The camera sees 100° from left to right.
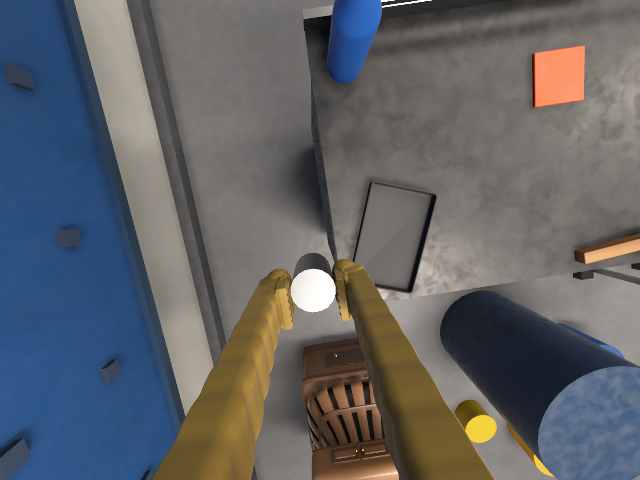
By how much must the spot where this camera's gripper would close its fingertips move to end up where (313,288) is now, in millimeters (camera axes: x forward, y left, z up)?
(-17, 0, 3)

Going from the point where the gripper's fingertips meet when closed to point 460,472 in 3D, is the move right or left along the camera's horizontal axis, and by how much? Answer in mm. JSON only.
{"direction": "right", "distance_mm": 36}

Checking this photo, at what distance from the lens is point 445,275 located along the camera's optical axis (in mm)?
599

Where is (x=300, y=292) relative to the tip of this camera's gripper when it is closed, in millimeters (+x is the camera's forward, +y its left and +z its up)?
(-17, 10, 0)

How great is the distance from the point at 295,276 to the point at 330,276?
0.091 feet

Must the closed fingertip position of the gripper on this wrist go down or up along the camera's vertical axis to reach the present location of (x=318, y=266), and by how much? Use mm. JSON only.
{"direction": "up", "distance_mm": 20}

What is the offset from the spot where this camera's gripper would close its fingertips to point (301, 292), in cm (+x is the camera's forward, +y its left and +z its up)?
(-1.7, 0.9, 0.0)

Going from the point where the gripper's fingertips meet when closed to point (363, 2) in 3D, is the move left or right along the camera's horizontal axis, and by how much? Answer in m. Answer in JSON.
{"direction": "right", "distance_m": 0.058}

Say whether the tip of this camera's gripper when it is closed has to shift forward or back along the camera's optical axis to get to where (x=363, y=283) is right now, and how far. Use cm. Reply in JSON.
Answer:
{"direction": "back", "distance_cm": 4.7}

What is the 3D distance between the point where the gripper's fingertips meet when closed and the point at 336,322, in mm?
1407

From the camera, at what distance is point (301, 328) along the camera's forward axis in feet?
5.125

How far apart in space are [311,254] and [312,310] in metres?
0.063

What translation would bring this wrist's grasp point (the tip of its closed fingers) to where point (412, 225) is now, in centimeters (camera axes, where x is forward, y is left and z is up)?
(34.5, -20.4, 7.3)

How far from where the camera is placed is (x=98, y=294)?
713 millimetres

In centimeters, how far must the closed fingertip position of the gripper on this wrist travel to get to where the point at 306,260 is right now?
2.7

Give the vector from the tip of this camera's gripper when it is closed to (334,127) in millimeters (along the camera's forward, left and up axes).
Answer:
(310, -35, 268)

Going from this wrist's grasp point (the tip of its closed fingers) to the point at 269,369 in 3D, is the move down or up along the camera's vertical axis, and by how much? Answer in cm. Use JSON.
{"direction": "down", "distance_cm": 2.7}

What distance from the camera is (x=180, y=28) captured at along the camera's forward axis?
1.289 meters

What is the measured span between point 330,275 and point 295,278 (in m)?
0.028

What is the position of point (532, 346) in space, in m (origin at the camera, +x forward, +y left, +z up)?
(1.053, -0.835, -0.418)
